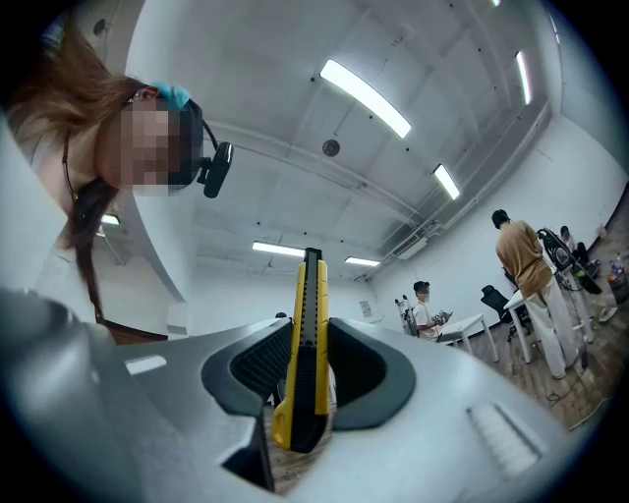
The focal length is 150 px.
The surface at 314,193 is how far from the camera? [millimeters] 2457 mm
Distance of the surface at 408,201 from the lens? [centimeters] 304.8 cm
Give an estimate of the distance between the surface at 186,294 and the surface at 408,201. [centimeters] 512.7 cm
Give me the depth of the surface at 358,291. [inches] 178.2 in
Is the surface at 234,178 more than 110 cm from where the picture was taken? Yes
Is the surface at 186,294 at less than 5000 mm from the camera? Yes
